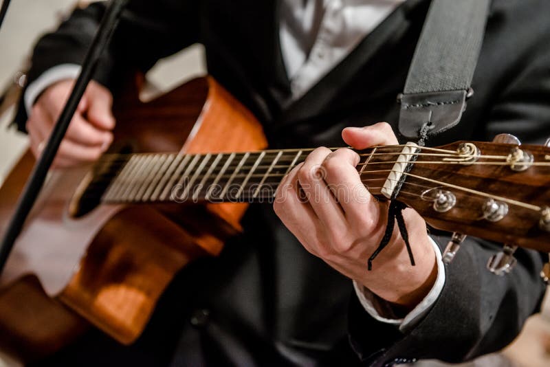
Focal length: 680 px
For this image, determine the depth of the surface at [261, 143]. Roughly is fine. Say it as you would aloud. Ninety-four centimetres
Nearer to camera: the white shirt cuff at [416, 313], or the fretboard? The white shirt cuff
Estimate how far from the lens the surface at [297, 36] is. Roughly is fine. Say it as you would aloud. Ninety-seven centimetres
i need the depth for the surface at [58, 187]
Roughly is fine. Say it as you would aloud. One hundred seven centimetres
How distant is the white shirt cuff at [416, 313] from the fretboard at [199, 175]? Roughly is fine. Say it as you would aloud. Thirty-one centimetres
